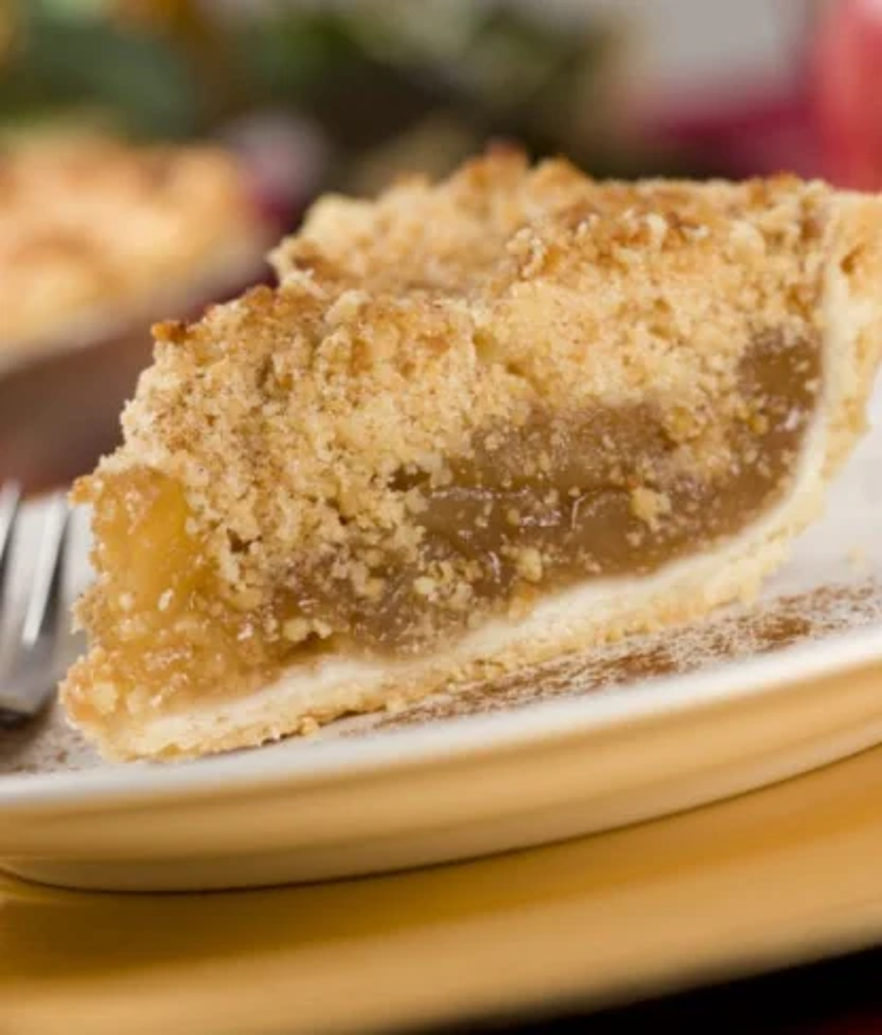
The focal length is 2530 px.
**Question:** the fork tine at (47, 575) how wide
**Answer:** Around 0.4 cm.

